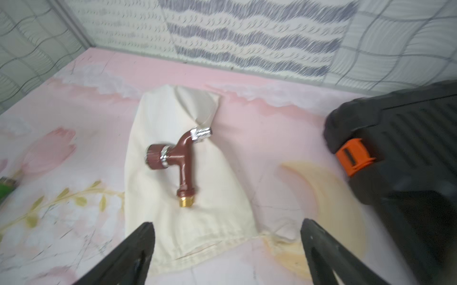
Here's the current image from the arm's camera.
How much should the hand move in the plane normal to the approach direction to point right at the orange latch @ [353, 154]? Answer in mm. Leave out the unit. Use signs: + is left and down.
-174, 29
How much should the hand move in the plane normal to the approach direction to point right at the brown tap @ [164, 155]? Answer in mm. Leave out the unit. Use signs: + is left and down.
98, 45
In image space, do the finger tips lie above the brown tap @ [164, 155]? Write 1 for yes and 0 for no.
0
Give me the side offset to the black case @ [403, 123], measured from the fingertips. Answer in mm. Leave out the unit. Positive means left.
-228
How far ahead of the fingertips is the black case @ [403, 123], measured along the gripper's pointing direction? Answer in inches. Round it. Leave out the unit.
5
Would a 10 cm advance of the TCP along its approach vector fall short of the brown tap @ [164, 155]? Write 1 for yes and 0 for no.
1
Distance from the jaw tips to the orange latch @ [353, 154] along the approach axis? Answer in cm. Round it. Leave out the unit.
13
